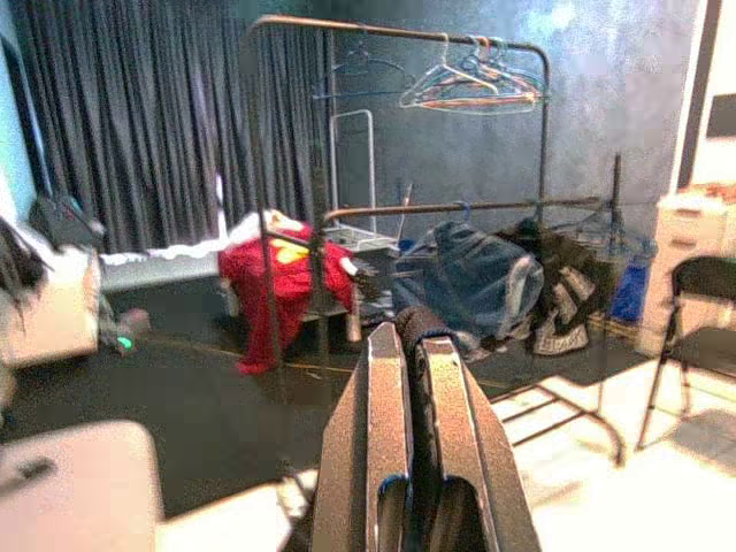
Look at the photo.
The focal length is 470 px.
pixel column 442, row 513 vs pixel column 443, row 236, which is further away
Pixel column 443, row 236.
Is the distance from the camera to pixel column 431, row 442 smaller than the distance from the camera to pixel column 415, row 289?
Yep.
Distance of pixel column 443, row 236 relative to pixel column 347, row 465?
1.028 m.
Tell me the distance from the camera to pixel column 457, row 375.
0.088 m.
Give me the range from the camera to pixel column 610, row 205.
1.296 m.
